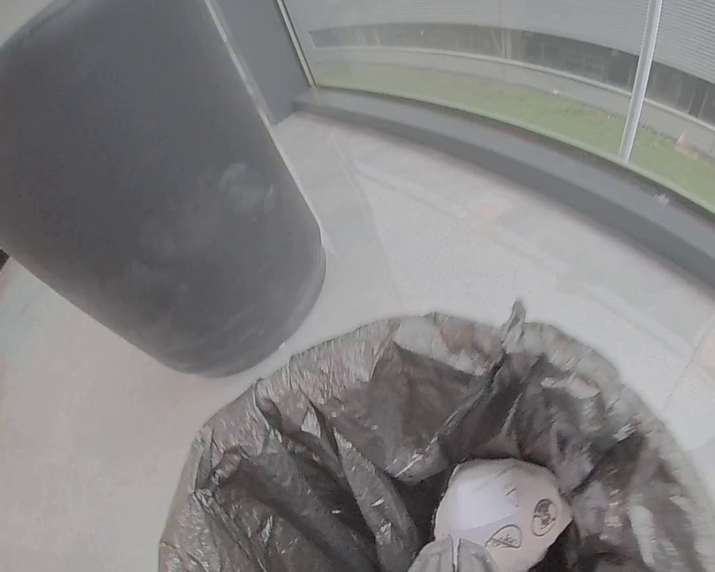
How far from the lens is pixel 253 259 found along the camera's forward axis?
39.2 cm

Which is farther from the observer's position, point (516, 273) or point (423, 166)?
point (423, 166)

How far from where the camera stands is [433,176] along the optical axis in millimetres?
606

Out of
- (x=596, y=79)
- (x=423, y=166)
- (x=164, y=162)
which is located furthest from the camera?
(x=423, y=166)

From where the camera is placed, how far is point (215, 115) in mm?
317

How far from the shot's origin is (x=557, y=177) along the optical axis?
451mm

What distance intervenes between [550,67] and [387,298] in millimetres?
430

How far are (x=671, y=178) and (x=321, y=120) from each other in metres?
0.83

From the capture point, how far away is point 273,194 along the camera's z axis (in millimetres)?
401

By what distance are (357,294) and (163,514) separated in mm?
414

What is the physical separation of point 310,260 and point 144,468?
0.40 metres

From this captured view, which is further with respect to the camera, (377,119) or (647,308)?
(377,119)

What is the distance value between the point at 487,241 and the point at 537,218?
3.50 inches

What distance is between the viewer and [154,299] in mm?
340

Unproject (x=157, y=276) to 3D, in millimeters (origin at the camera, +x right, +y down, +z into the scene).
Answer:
(-196, -16, 327)

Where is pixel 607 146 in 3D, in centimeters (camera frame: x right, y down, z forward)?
(36.0, -23.6, 42.2)

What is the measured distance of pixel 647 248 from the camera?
0.37 m

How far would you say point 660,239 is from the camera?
345 mm

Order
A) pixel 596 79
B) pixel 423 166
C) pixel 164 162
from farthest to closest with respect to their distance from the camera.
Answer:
1. pixel 423 166
2. pixel 596 79
3. pixel 164 162

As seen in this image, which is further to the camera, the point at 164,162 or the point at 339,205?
the point at 339,205

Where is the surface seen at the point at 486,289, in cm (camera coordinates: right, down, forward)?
(16.6, 0.0, 42.2)

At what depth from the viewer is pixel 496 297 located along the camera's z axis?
410mm

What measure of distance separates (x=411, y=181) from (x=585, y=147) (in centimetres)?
30.2
